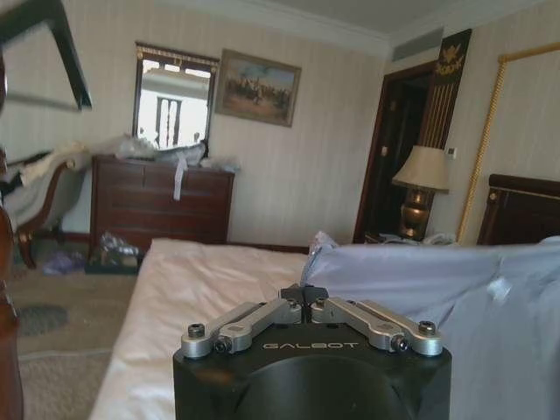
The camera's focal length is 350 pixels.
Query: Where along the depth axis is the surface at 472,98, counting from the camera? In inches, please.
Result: 102.3 in
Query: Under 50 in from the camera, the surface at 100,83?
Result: Nope
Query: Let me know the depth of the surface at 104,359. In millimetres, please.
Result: 1719 mm
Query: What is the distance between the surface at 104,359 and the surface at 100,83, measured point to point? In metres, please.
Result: 2.491 m
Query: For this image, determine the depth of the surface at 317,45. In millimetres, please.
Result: 3575 mm
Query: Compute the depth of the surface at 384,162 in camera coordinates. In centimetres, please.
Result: 391.3 cm
